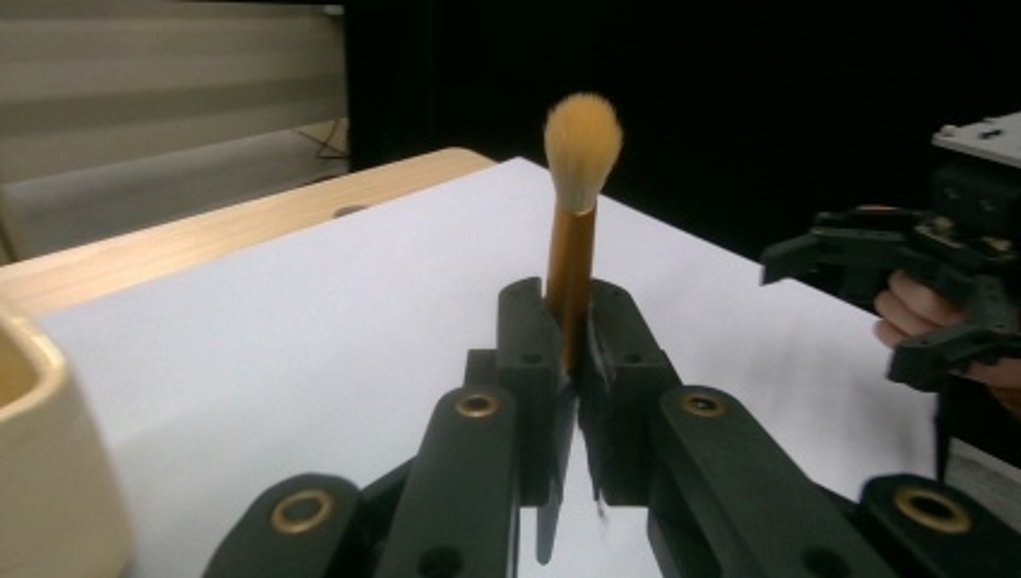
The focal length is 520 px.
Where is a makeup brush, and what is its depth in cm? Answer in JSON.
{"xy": [583, 128], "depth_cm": 7.9}
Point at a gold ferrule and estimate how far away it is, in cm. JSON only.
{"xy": [569, 278], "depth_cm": 9.1}
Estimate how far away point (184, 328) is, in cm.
33.4
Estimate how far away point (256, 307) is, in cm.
36.4
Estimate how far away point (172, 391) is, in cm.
29.3
